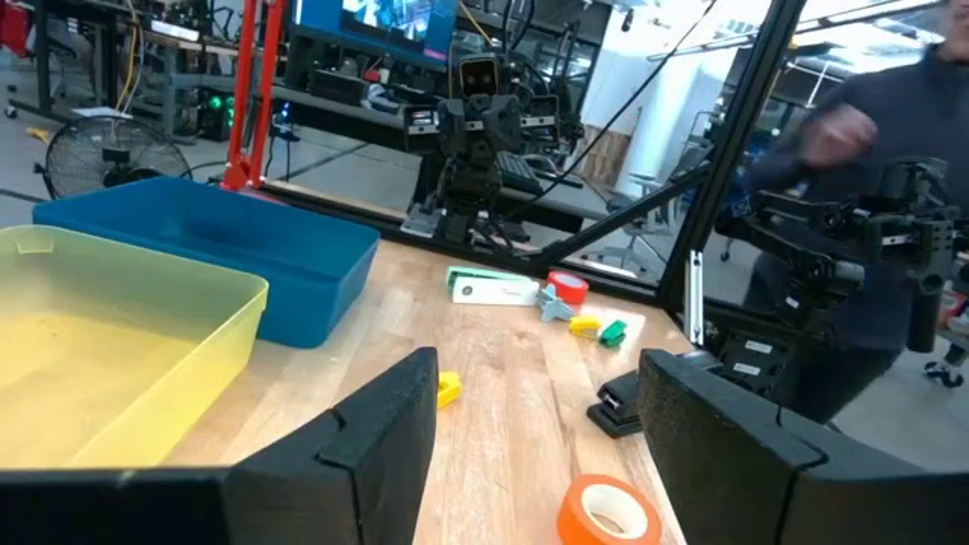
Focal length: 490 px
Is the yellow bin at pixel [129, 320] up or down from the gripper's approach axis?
down
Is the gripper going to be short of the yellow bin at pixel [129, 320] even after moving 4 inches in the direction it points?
yep
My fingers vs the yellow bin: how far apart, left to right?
11.7 inches left
